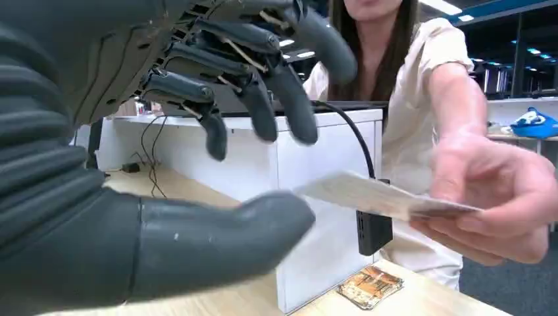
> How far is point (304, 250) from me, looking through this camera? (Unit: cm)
36.5cm
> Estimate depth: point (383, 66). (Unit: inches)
23.1in
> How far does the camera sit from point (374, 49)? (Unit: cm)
58.2cm
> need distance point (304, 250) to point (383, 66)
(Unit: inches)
16.7in
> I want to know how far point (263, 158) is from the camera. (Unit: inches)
27.2in
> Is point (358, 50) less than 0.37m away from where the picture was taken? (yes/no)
no
